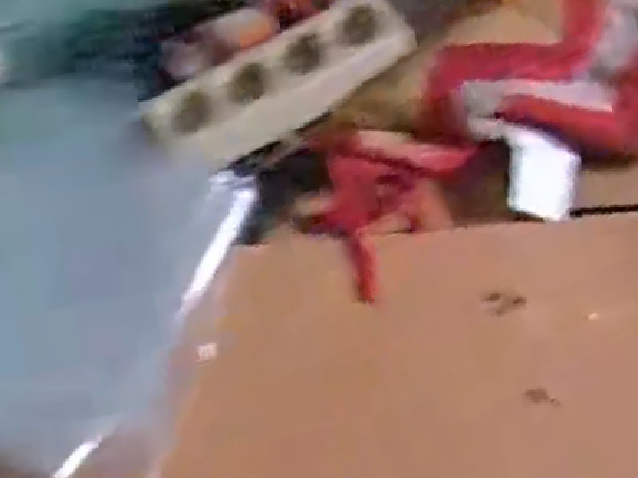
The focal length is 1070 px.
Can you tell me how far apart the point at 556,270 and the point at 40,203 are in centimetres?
33.7

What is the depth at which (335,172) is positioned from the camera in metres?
0.708

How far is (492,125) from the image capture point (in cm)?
71.2

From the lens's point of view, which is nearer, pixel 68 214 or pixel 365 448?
pixel 365 448

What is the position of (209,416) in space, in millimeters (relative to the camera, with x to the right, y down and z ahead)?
(-65, 105, 623)

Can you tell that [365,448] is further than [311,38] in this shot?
No

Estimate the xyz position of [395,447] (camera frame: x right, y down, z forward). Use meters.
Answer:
(0.044, 0.120, 0.618)

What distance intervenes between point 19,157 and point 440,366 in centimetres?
30.7

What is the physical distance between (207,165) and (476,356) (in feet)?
0.731

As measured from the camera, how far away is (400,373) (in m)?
0.647

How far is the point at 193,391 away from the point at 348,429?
9.4cm

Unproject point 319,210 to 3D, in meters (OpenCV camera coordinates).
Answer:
(0.000, -0.019, 0.706)

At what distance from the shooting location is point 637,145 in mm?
726

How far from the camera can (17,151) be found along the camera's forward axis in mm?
702

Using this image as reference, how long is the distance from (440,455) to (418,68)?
0.264m

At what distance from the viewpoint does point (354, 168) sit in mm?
708

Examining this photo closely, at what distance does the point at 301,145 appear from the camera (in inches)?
27.85

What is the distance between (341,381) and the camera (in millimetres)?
646

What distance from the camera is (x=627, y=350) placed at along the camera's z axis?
655mm

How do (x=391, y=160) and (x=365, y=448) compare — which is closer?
(x=365, y=448)

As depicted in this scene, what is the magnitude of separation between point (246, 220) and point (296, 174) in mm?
45
